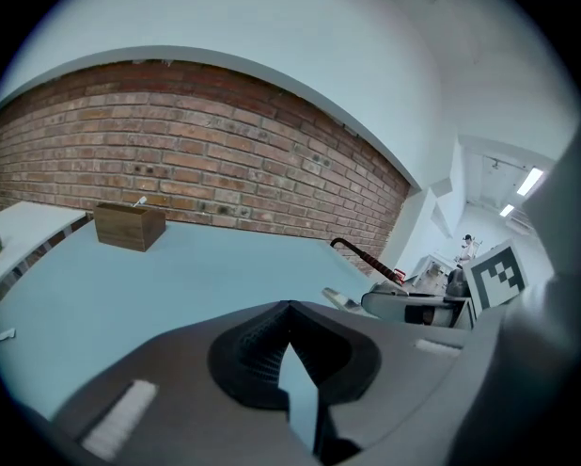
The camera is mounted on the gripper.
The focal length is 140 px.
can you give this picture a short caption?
robot gripper over a pale blue tabletop by a brick wall
Guess how far the spot at pixel [349, 221] is from the lens.
93 cm.
Could you estimate how far the spot at pixel [401, 173] is from the camera?
89 cm.
Find the distance between the table near [174, 272] and the camera.
29 cm.
What's the z-distance of the spot at pixel [231, 207] from the camera?
59 cm.
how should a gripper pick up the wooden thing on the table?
grip it firmly by opposite sides
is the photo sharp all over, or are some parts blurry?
some parts look blurry
